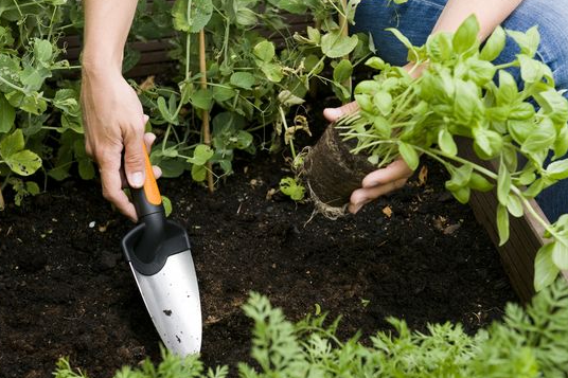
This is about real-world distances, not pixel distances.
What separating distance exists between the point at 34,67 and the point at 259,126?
0.54m

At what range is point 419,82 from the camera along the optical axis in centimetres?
121

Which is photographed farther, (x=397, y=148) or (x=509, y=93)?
(x=397, y=148)

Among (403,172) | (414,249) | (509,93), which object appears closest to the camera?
(509,93)

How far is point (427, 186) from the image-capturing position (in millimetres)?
1891

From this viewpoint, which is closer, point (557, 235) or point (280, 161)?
point (557, 235)

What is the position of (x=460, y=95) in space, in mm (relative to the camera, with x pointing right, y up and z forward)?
(230, 122, 1077)

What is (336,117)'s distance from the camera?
1451 mm

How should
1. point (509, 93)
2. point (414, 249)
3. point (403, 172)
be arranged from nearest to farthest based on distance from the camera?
point (509, 93) → point (403, 172) → point (414, 249)

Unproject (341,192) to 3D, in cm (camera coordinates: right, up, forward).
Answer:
(11, -1, 152)

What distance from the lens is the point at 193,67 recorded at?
1.85m

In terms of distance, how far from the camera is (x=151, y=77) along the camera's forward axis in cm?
203

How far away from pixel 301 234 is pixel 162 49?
688mm

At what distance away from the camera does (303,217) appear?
1828mm

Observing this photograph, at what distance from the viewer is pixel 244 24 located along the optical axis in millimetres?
1757

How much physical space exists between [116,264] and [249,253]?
0.91ft

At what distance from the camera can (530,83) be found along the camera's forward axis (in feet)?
3.80

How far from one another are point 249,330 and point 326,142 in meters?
0.39

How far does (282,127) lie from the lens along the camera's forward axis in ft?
6.34

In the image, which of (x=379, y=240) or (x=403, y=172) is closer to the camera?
(x=403, y=172)

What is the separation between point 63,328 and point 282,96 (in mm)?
663

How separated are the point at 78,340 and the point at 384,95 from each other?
2.44 ft

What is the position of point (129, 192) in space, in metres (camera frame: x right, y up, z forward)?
(-0.30, -0.01, 1.58)
